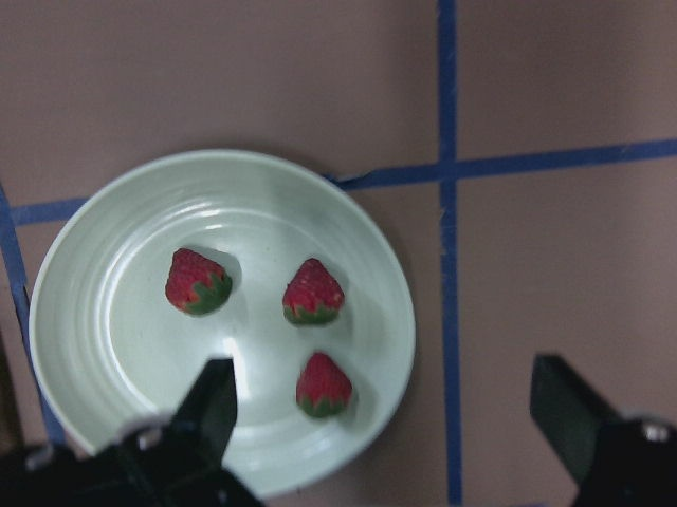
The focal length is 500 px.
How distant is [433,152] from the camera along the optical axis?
0.876 ft

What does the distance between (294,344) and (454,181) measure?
128 mm

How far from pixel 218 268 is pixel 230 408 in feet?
0.410

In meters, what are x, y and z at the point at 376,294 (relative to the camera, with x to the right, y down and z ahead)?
(0.016, 0.023, 0.271)

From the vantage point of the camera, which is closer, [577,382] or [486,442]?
[577,382]

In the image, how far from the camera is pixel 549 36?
0.844ft

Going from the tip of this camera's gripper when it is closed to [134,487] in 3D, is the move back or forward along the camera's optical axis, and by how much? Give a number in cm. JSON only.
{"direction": "back", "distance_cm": 7.1}

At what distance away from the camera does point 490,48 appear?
0.841 ft

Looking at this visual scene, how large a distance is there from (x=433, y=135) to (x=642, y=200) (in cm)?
12.8

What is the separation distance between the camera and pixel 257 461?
0.293 m

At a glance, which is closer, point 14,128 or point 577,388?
point 577,388

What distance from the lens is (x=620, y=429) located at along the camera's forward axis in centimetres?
10.8

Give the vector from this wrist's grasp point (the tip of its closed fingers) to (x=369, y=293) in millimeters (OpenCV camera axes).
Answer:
(1, -16, 112)

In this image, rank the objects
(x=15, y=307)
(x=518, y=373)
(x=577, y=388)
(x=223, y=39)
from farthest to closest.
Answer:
(x=518, y=373) → (x=15, y=307) → (x=223, y=39) → (x=577, y=388)

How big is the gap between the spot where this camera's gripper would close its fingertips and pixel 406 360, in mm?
116

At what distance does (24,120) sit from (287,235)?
0.471ft

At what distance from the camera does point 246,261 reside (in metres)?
0.269

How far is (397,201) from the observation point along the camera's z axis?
27.2 centimetres

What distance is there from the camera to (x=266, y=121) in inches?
10.12

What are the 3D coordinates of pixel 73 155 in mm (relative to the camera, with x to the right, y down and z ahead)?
(-141, -49, 254)

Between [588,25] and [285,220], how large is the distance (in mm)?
188

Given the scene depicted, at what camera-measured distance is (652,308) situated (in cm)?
29.8

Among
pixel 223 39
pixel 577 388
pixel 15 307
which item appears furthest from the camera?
pixel 15 307

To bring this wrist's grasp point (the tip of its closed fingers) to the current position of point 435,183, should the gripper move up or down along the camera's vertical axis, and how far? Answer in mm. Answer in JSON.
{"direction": "up", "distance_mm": 76}

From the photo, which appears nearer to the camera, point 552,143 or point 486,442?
point 552,143

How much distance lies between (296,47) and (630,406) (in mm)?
294

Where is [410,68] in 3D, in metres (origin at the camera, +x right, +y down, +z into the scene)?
(0.033, -0.095, 0.256)
